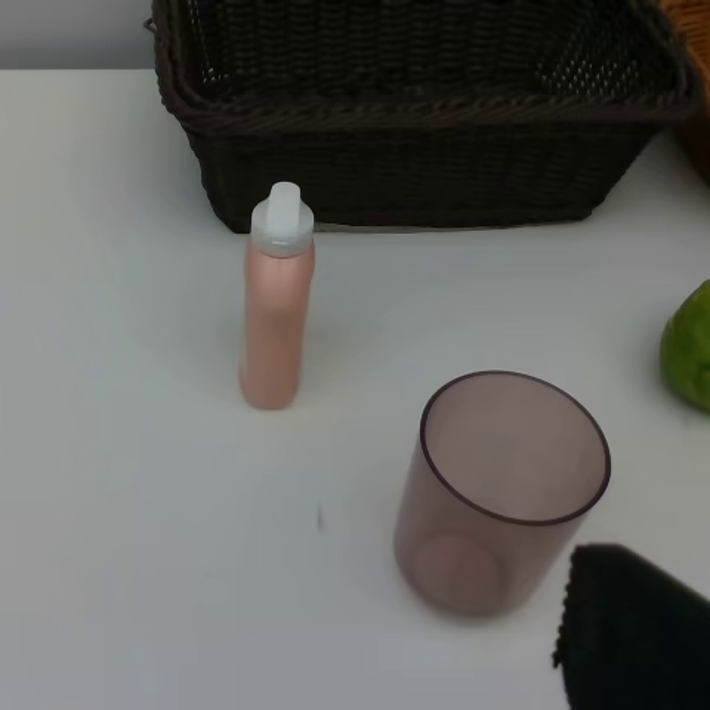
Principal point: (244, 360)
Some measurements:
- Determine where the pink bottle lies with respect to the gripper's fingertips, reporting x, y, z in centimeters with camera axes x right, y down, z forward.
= (1.3, -8.0, 27.3)
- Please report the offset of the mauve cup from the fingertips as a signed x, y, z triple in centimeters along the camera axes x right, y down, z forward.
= (11.2, 1.5, 26.8)
